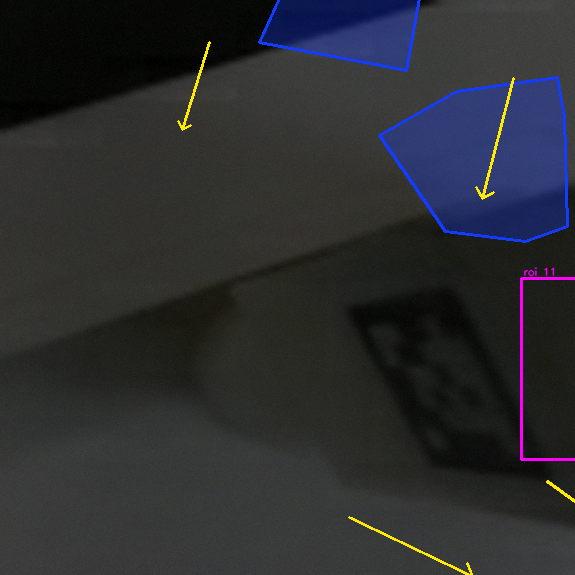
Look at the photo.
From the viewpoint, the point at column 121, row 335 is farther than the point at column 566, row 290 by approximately 7.5 cm.
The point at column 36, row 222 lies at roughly 12.6 cm from the camera.
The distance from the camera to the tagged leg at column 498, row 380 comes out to 8.9 cm.
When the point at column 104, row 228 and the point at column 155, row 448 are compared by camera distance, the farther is the point at column 155, row 448.
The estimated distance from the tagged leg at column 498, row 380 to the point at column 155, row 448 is 6.9 cm.
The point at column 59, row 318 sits 12.5 cm from the camera.
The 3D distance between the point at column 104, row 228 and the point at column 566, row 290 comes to 5.8 cm.
